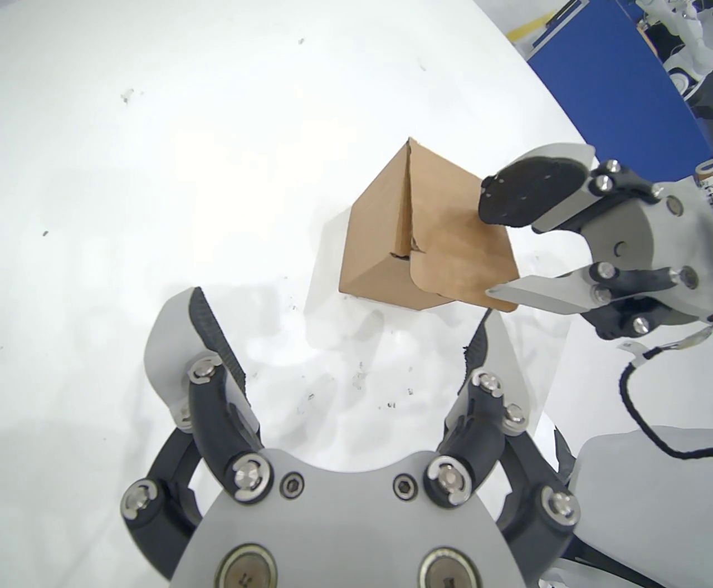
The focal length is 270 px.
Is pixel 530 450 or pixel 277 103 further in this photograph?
pixel 277 103

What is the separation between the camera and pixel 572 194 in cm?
12.7

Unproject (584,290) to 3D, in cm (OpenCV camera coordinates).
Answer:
(11.0, -0.5, 11.8)

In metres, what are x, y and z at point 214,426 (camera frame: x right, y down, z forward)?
(-0.033, 0.032, 0.066)

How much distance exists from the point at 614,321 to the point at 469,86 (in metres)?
0.389

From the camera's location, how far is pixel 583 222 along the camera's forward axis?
14.8 centimetres

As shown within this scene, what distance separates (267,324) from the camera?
0.185 meters

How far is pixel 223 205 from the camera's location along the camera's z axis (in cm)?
18.9

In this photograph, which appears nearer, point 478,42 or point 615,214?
point 615,214

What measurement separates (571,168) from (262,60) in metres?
0.264

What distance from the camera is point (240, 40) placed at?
22.4cm

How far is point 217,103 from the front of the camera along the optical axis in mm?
203

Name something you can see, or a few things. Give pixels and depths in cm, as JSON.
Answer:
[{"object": "carton", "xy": [384, 223], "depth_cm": 15.8}]

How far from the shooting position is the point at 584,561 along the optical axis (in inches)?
11.49

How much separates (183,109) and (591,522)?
596mm

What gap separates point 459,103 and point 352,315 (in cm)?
32.8

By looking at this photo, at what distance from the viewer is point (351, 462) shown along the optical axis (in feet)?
0.618

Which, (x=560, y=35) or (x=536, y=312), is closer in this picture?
(x=536, y=312)
